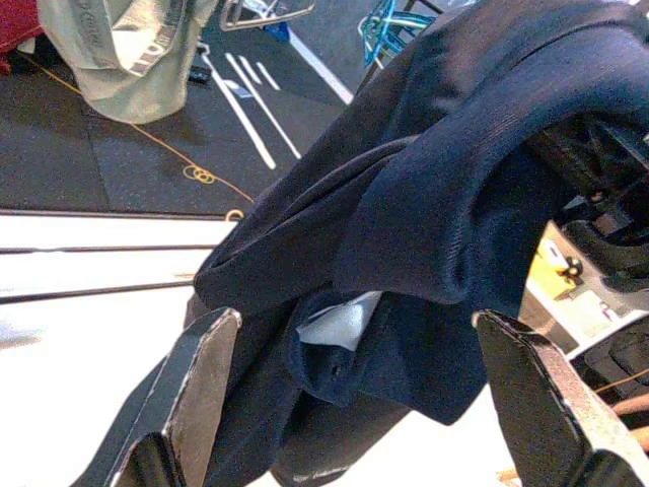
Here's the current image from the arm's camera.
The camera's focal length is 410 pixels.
Looking through the camera, the spot at (x=176, y=403) is about 7.1 cm away.
The spot at (x=75, y=259) sits 89.7 cm from the camera.
The estimated depth of the spot at (x=514, y=384) from the camera is 8.9 cm.
For the spot at (x=164, y=53) versus the spot at (x=530, y=469), the deeper object is the spot at (x=164, y=53).
